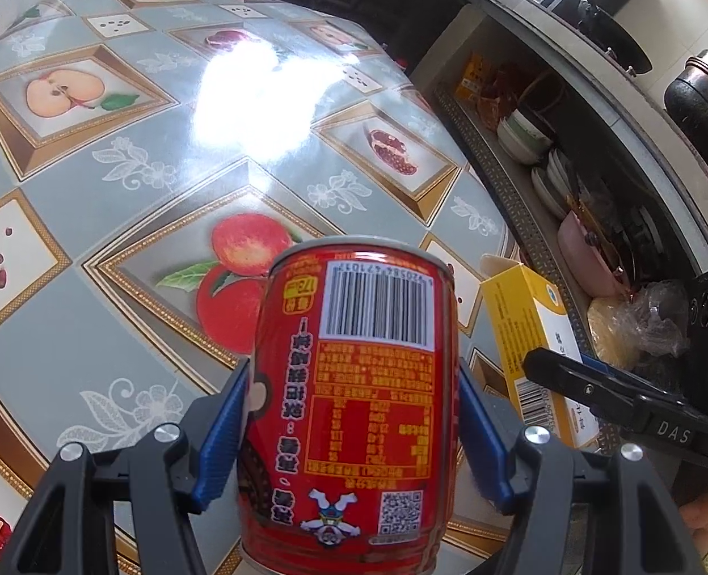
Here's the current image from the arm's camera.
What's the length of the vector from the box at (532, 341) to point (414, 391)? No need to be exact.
about 0.13 m

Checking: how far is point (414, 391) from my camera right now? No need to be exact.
about 0.08 m

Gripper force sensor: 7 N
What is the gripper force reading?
The gripper force sensor reads 7 N.

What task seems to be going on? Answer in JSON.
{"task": "grasping and moving a can"}

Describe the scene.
A gripper with blue pads holds a red can with a barcode and Chinese text over a table with a fruit-patterned cover. A yellow and white box is to the right of the can. Beyond the table, bowls and other kitchen items sit on a shelf under a counter.

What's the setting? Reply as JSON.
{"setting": "kitchen or dining area", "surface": "table with a fruit-and-flower patterned cover"}

